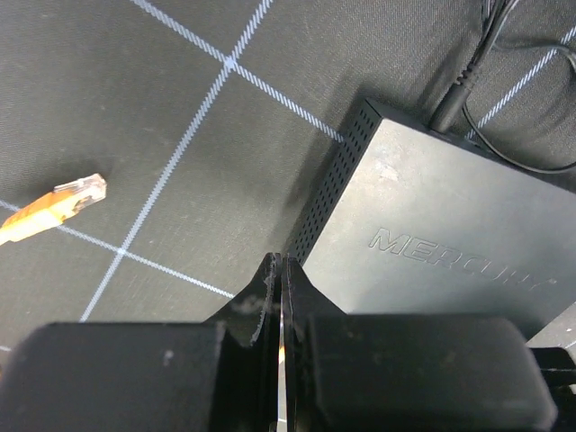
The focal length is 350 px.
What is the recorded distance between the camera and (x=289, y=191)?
167 mm

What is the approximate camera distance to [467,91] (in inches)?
5.68

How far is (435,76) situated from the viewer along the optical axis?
14.2cm

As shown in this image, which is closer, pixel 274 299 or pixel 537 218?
pixel 274 299

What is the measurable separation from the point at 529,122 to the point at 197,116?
0.146 m

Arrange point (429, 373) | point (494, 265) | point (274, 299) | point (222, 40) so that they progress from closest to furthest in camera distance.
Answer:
point (429, 373) → point (274, 299) → point (222, 40) → point (494, 265)

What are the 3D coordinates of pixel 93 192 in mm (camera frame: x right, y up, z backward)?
(-75, 10, -134)

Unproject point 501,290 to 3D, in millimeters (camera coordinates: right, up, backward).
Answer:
(111, -38, -182)

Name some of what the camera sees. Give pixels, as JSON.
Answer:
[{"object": "orange cable", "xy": [40, 215]}]

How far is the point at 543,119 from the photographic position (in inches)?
6.19

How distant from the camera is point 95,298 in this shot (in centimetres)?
19.5

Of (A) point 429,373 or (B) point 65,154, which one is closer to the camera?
(A) point 429,373

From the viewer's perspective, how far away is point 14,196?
0.510ft

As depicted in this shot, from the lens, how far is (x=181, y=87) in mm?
136

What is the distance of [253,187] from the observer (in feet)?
0.538

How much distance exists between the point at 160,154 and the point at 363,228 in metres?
0.092

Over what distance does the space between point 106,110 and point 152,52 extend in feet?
0.099

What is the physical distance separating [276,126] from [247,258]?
7.4cm
